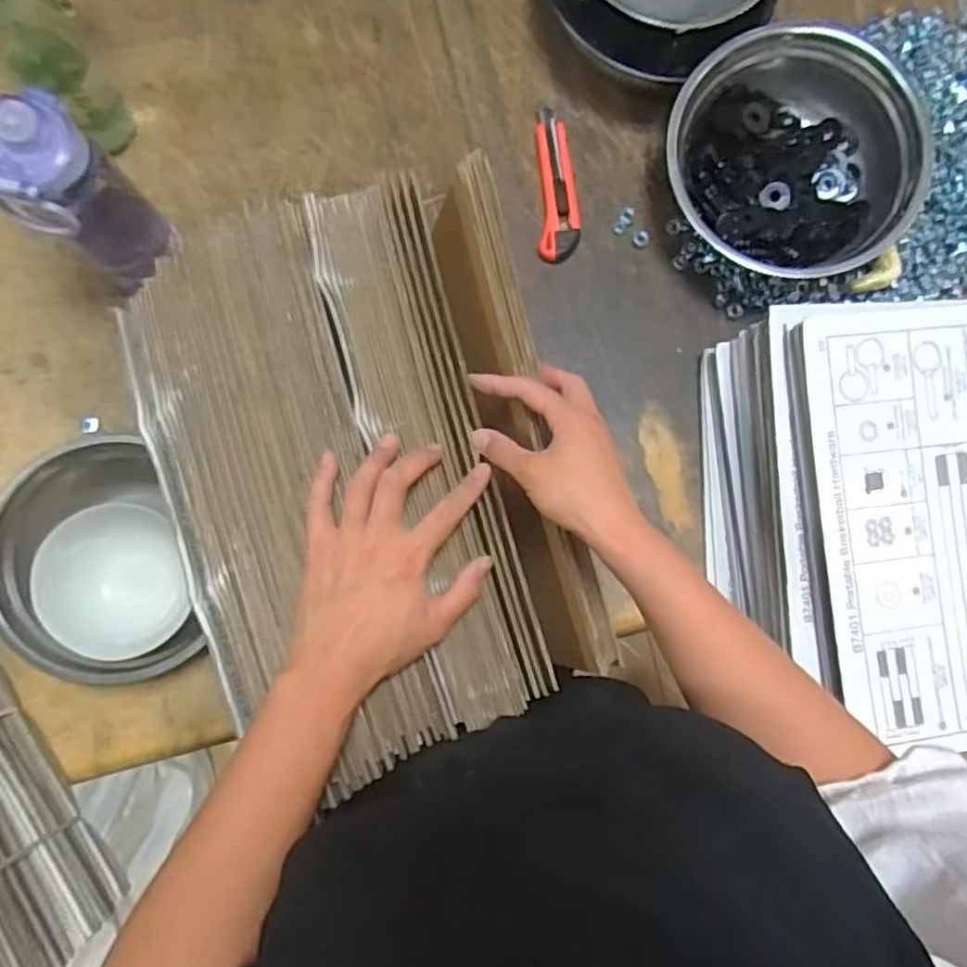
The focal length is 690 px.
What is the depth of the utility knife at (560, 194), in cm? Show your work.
Opposite edges: (551, 108), (556, 264)
True span across the view ≈ 16.3 cm
Span in the image = sqrt((556 - 551)^2 + (264 - 108)^2) = 156 px
Distance from the camera = focal length * true span / span in the image = 690 * 16.3 / 156 = 72.1 cm
